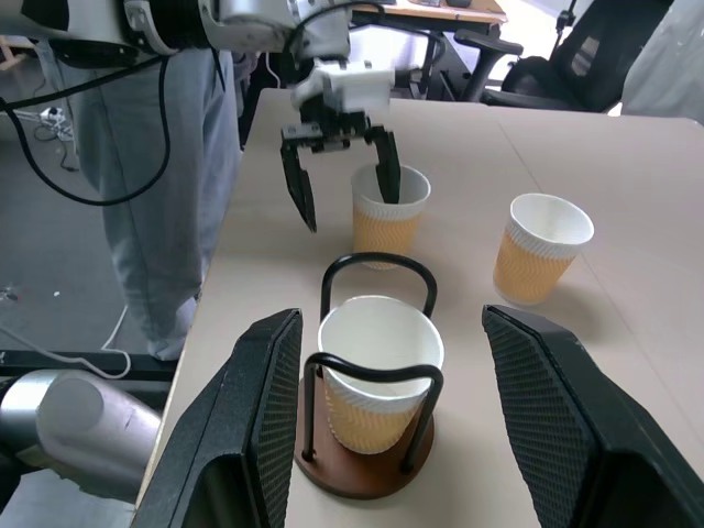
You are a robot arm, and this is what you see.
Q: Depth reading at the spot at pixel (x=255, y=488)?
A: 64 mm
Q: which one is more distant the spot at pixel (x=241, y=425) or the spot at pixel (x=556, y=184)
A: the spot at pixel (x=556, y=184)
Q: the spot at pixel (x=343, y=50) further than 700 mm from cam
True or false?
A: false
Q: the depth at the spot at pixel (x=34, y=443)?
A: 381 mm
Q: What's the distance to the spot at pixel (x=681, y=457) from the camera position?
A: 60 mm
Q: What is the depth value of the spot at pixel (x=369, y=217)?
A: 387 mm
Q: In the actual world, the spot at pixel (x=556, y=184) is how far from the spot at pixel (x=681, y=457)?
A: 588 mm
